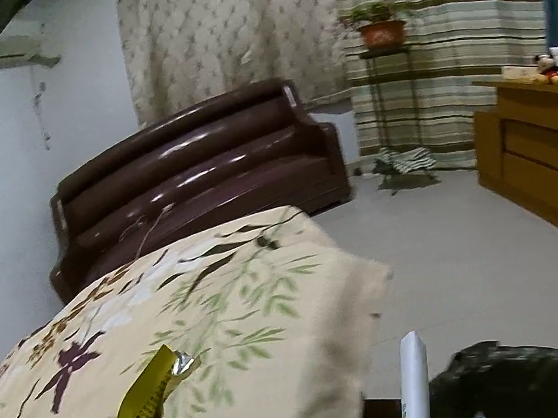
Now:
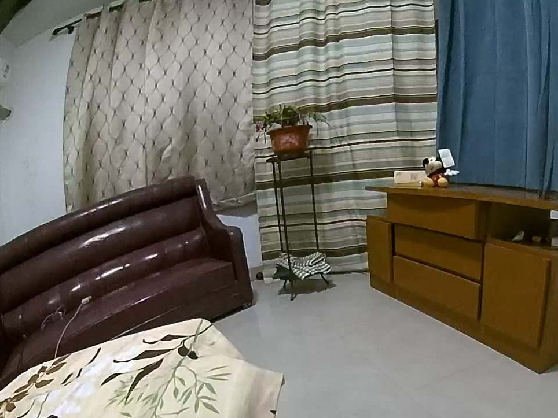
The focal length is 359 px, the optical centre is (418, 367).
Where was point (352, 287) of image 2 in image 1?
[459, 184]
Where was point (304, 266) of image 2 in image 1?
[405, 161]
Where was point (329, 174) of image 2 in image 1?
[430, 70]
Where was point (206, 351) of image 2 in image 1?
[291, 239]
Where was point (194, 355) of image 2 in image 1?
[274, 245]
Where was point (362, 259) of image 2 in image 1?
[468, 156]
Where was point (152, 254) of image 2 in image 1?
[238, 155]
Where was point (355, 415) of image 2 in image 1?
[460, 318]
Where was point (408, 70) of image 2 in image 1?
out of view
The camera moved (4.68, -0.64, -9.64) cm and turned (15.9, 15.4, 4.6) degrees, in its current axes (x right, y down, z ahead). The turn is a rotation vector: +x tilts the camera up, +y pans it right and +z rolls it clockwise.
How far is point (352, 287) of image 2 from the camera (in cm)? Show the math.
In image 1: (459, 184)
Lens distortion: too large to triangulate
Depth by eye ≈ 235.5 cm
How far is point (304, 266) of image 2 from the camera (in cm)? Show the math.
In image 1: (405, 161)
Lens distortion: too large to triangulate
Depth by eye ≈ 223.0 cm
